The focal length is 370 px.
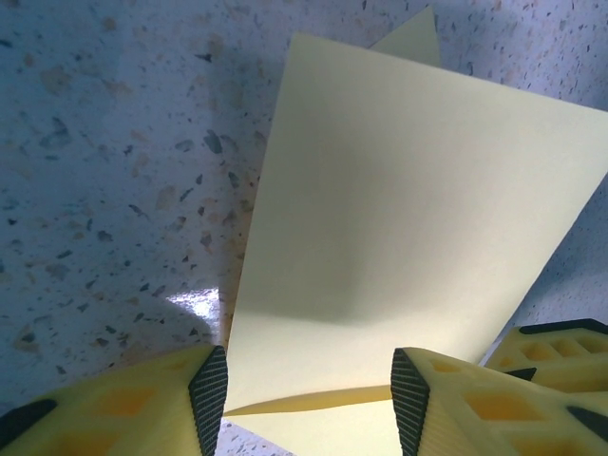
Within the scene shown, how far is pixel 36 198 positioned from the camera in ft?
0.204

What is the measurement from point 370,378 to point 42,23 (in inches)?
4.93

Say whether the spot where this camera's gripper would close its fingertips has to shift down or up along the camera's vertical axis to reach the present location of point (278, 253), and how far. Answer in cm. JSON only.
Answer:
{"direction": "up", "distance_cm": 2.8}

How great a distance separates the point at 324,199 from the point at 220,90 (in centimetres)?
3.3

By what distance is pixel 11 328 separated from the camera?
2.64 inches

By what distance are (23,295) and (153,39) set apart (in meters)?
0.051

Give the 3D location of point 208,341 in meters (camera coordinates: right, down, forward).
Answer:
(-0.024, 0.029, 0.093)

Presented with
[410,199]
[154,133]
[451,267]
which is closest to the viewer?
[154,133]

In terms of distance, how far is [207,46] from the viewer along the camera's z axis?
0.069 metres

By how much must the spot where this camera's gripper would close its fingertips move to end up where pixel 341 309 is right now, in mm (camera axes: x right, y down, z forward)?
(10, -11, 13)

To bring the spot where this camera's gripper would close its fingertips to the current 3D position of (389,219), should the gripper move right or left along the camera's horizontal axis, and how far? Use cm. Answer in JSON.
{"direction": "right", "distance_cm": 2.1}

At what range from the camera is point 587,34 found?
0.475 ft

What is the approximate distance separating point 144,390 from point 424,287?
84 millimetres

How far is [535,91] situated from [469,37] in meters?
0.050

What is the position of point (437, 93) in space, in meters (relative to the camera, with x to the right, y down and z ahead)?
(0.031, -0.031, 0.086)

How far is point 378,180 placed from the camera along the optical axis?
91 millimetres

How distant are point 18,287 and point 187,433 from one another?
0.132ft

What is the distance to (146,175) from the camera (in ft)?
0.233

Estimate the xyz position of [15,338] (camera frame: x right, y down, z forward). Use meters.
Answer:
(-0.054, 0.021, 0.068)

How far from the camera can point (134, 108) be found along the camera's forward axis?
66 millimetres

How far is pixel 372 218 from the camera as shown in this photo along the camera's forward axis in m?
0.096

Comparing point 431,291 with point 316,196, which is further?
point 431,291

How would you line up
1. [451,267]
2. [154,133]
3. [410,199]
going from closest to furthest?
[154,133], [410,199], [451,267]

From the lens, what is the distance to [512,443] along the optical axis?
0.180ft

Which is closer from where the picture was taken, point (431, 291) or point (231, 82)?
point (231, 82)

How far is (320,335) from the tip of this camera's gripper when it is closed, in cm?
1.5

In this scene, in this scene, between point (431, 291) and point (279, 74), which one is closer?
point (279, 74)
